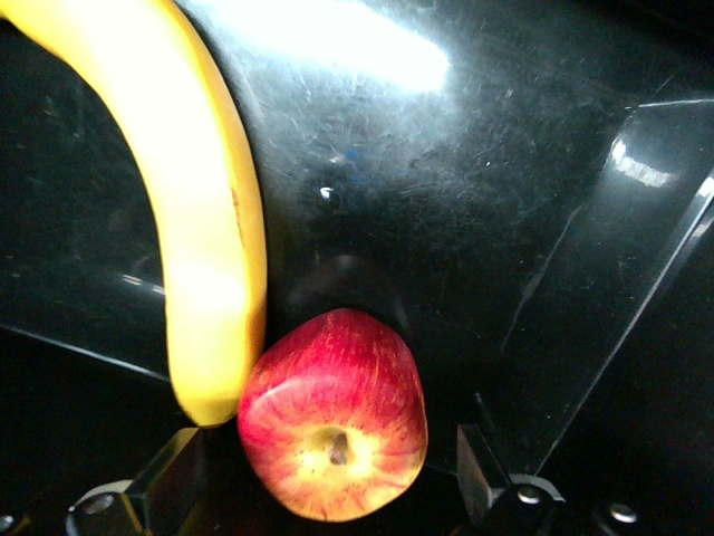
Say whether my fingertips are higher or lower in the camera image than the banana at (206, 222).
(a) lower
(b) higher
a
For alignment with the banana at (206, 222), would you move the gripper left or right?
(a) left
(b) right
a
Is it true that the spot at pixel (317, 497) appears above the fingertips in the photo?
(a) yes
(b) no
b
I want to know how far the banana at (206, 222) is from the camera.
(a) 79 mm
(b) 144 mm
b
